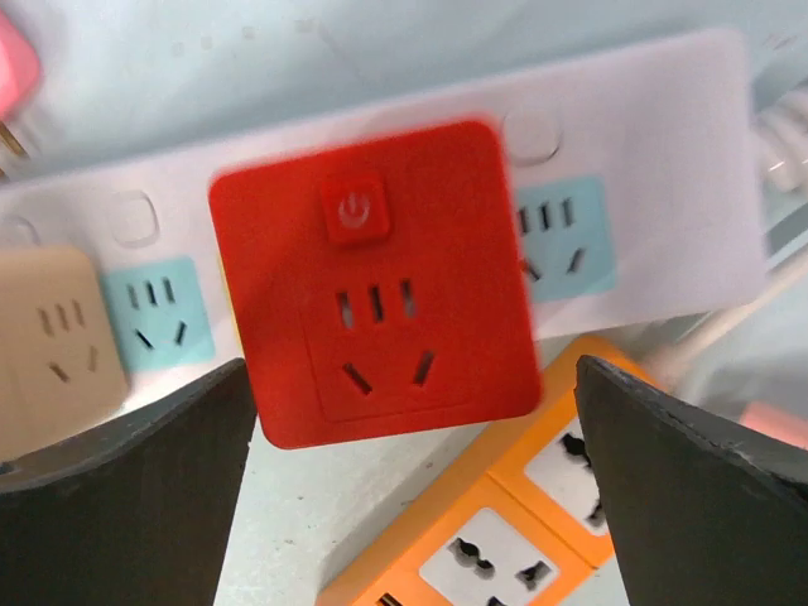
Query: So that the arms' paths don't cross, which object should the right-hand arm in the image handle, the orange power strip or the red cube adapter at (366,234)?
Result: the orange power strip
Query: If pixel size alone were used to judge real size, would that method underestimate or overestimate the orange power strip relative to the red cube adapter?
Result: underestimate
Query: If you numbered the red cube adapter and the orange power strip from right to left, which would get number 1: the red cube adapter or the orange power strip?
Result: the orange power strip
Query: Would a line sliding down from the top of the photo reach the orange power strip before the red cube adapter?
Result: no
Query: Making a collage where they overlap and the real depth order is kept, which of the orange power strip or the red cube adapter goes behind?
Result: the orange power strip
